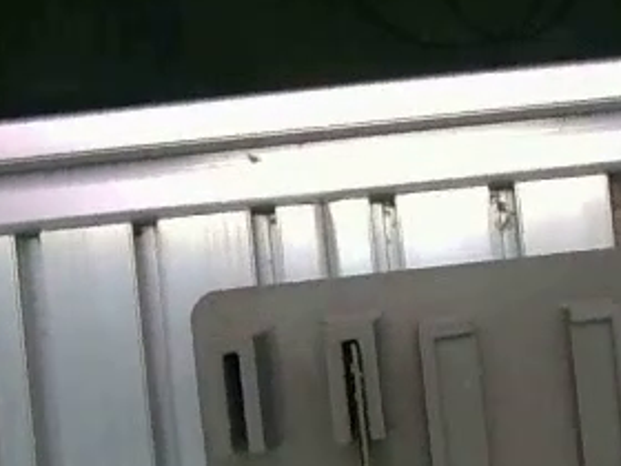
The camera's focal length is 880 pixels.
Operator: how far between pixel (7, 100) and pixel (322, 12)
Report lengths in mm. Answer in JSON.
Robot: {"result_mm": 421}
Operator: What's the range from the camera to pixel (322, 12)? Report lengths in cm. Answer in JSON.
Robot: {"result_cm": 114.1}
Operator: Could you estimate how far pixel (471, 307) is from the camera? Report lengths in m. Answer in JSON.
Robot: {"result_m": 0.280}
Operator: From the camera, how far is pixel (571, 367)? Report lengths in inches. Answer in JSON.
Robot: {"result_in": 10.7}
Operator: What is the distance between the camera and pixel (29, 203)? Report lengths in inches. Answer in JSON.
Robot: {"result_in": 12.1}
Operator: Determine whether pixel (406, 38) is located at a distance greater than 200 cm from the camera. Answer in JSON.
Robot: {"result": false}
